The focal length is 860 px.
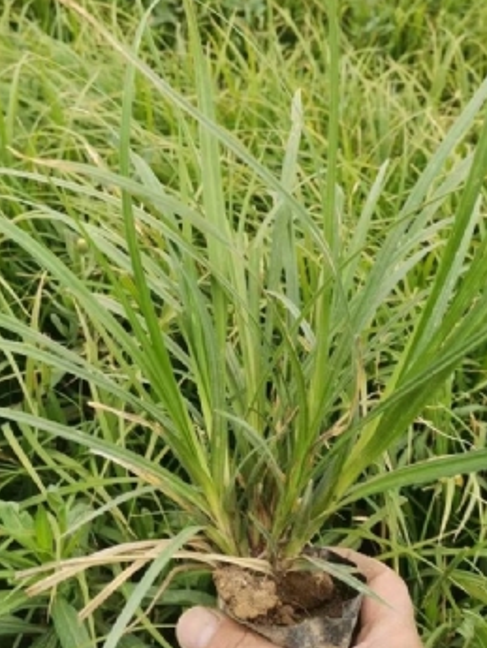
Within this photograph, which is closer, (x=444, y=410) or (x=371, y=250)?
(x=444, y=410)

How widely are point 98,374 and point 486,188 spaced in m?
0.87

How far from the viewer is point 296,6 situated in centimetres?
201

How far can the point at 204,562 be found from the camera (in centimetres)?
86

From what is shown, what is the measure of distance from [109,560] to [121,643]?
6.4 inches

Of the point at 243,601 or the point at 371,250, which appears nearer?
the point at 243,601

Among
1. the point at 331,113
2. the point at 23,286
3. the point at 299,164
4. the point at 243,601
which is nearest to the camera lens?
the point at 331,113

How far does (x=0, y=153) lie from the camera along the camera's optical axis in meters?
1.23

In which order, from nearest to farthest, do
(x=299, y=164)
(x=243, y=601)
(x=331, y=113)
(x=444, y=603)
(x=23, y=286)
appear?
(x=331, y=113) → (x=243, y=601) → (x=444, y=603) → (x=23, y=286) → (x=299, y=164)

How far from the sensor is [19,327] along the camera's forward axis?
2.32ft

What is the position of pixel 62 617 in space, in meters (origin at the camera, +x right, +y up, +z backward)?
(-0.17, -0.27, -0.79)

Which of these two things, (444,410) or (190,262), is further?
(444,410)

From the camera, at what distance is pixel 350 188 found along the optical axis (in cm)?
133

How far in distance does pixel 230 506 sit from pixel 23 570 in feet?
0.67

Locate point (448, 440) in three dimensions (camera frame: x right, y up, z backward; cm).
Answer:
(26, -15, -107)

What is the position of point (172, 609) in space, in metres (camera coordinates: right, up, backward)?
(-0.08, -0.31, -0.92)

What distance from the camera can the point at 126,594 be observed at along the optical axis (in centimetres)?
85

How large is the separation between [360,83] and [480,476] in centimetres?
96

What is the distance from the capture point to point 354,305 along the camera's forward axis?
2.49 feet

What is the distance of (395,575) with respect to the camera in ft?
2.69

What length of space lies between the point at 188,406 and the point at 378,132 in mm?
878

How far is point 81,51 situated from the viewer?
161cm

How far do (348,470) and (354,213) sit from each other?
0.61 m
